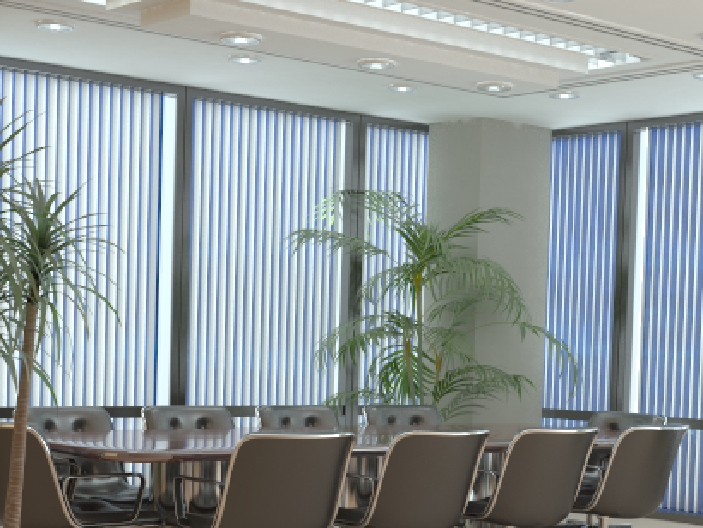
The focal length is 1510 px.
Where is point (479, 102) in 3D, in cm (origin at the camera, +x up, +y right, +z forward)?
(116, 93, 1113)

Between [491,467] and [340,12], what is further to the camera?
[491,467]

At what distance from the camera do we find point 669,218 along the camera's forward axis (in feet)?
38.1

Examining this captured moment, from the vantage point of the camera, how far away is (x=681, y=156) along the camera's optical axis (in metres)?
11.6

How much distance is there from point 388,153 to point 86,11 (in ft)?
13.8

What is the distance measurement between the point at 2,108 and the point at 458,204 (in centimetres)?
368

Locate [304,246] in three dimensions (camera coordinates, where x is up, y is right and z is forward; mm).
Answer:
(130, -358, 11650)

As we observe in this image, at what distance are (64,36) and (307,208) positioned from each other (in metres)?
3.00

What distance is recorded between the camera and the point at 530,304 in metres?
12.1

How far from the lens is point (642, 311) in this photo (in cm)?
1172

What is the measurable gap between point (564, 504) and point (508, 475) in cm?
43

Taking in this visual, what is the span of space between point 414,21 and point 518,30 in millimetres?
662

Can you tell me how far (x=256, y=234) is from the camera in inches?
449

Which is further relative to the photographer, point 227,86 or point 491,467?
point 227,86

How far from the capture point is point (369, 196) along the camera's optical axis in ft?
38.0

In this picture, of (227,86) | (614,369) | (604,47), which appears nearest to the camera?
(604,47)

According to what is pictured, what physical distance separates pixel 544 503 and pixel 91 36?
3870 mm

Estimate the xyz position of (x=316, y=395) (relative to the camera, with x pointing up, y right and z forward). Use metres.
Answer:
(-1.02, -0.27, 11.69)

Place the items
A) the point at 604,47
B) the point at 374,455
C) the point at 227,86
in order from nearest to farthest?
the point at 374,455 < the point at 604,47 < the point at 227,86

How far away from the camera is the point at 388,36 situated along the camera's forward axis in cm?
840

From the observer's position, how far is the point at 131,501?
8064mm

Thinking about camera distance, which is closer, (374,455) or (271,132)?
(374,455)

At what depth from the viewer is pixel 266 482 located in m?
6.81
